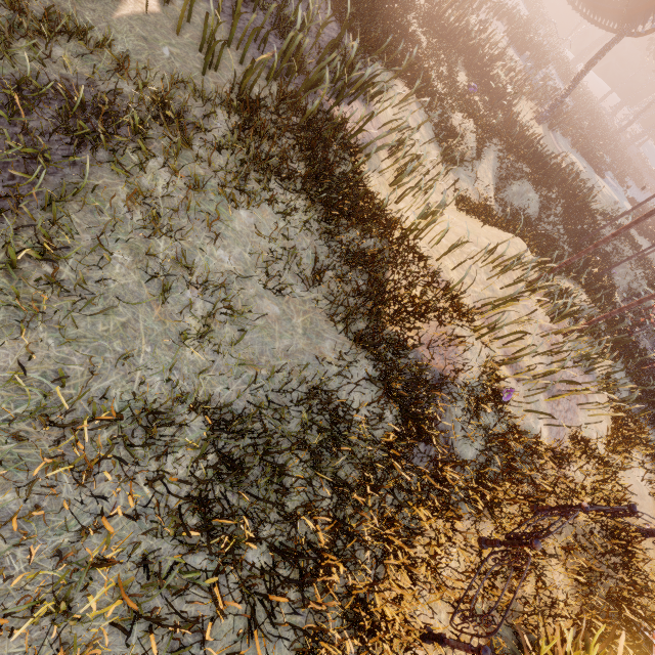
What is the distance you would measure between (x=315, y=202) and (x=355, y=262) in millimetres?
1460

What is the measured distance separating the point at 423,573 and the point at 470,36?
2529 cm

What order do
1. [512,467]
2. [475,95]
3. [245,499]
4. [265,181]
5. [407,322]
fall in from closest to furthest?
[245,499] → [265,181] → [407,322] → [512,467] → [475,95]

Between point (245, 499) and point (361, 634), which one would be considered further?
point (361, 634)

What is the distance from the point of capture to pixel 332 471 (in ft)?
15.2

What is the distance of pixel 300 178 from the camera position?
21.5 ft

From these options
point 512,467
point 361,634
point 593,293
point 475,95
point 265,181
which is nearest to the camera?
point 361,634

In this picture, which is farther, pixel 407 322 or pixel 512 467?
pixel 512 467

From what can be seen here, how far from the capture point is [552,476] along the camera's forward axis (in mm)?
7941

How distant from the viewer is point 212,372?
167 inches

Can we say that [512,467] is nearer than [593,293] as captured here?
Yes

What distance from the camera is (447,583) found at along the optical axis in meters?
5.46

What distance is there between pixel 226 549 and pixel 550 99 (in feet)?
136

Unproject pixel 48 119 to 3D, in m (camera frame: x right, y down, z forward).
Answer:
(-3.30, -2.46, 3.88)

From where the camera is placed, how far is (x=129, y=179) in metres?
4.28

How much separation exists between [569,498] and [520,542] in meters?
3.24

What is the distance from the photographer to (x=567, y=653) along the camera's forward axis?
5602 mm

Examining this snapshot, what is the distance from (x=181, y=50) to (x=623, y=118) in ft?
377

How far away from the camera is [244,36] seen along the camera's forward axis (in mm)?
6551

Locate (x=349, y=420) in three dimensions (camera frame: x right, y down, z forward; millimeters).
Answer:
(339, 1425, 5039)

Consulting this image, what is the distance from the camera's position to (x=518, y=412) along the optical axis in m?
8.21

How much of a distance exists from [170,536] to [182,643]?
88cm

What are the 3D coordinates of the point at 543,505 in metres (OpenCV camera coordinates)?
(5.12, 4.20, 7.75)
